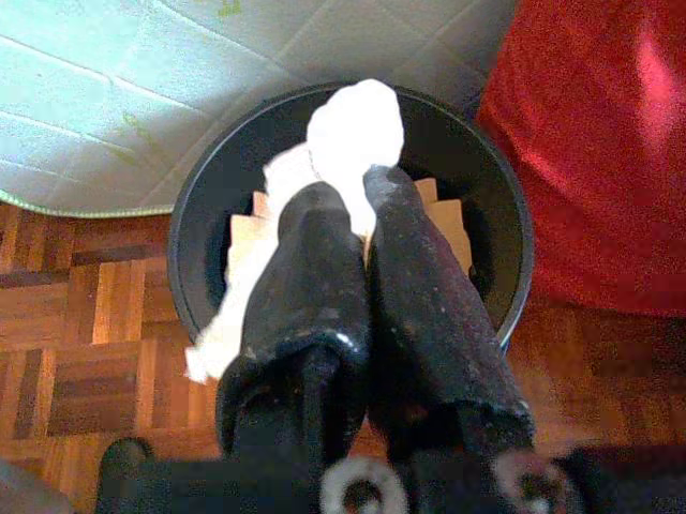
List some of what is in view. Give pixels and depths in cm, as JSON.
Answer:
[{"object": "tissue", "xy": [354, 135], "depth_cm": 9.2}]

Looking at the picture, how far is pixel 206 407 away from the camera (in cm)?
60.1

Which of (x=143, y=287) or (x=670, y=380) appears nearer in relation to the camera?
(x=670, y=380)

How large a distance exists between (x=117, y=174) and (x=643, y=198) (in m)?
0.593

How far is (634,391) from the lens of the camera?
0.569 meters

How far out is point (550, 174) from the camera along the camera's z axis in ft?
1.175

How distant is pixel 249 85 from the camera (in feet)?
1.402

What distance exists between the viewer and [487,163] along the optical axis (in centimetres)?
37.5

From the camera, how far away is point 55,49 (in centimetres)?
37.0

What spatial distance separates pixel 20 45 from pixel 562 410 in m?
0.715

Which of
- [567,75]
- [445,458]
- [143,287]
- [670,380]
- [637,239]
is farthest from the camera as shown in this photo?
[143,287]

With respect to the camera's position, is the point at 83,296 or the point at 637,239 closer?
the point at 637,239

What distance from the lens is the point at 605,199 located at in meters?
0.359

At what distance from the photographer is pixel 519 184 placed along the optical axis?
36.0 cm

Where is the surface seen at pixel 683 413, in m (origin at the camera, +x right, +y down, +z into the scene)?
(0.440, 0.207, 0.556)

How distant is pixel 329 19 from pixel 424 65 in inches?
4.30

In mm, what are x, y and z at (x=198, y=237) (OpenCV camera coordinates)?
(-135, -15, 403)

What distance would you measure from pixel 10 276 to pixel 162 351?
297mm
